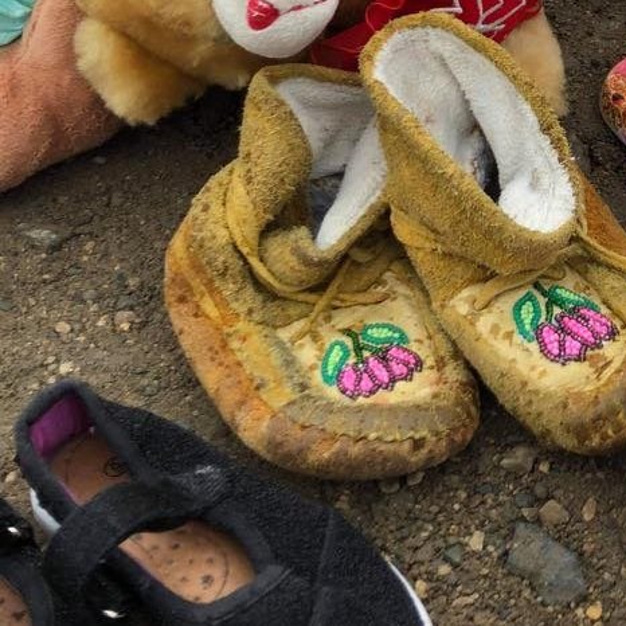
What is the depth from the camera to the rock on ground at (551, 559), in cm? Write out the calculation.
Opposite edges: (513, 531), (585, 594)
Actual size across the view ≈ 3.2 cm
Size in pixels = √((585 − 513)² + (594 − 531)²) = 96 px
Focal length ≈ 2090 px
Depth = focal length × actual size / size in pixels = 2090 × 3.2 / 96 = 69.7 cm
